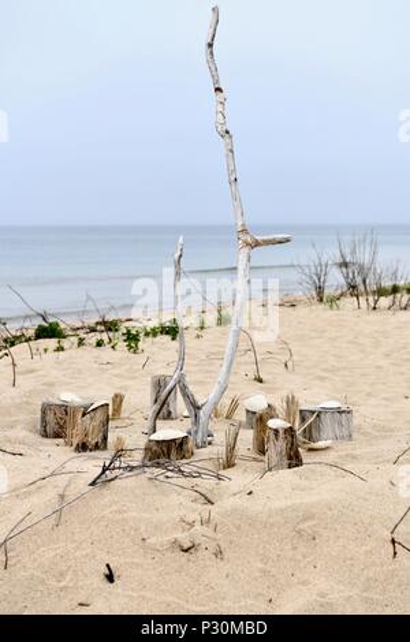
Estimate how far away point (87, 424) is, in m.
4.30
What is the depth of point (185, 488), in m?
3.33
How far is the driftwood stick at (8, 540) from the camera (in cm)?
306.2
